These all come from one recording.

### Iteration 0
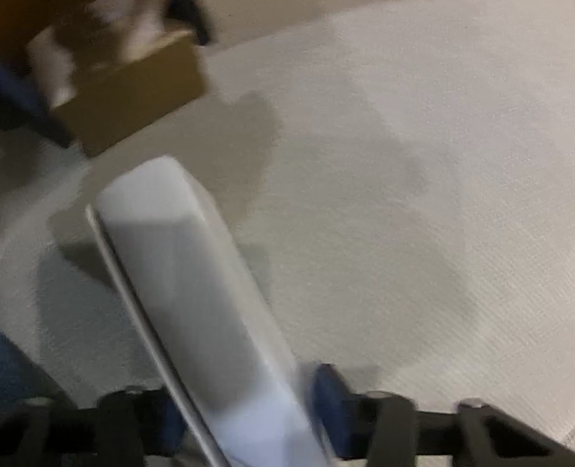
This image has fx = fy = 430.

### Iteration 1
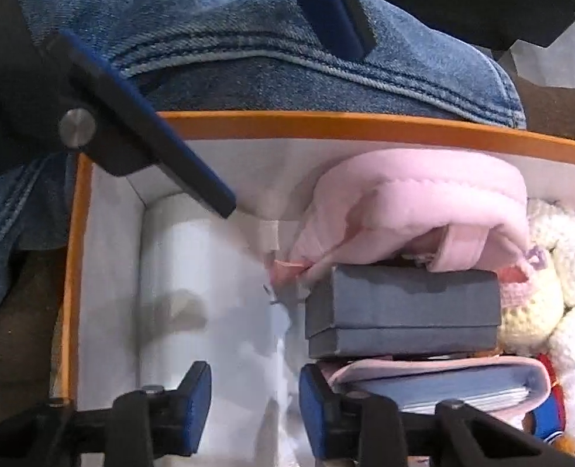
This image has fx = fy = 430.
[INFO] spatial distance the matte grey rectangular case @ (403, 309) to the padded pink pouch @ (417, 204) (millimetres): 45
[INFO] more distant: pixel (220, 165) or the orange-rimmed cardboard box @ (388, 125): pixel (220, 165)
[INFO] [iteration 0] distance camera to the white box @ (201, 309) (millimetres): 117
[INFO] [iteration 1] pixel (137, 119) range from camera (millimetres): 85
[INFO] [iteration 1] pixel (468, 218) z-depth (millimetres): 141
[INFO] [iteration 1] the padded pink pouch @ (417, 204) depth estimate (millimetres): 141
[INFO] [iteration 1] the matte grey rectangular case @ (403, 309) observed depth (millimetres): 164
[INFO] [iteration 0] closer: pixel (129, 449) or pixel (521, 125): pixel (129, 449)
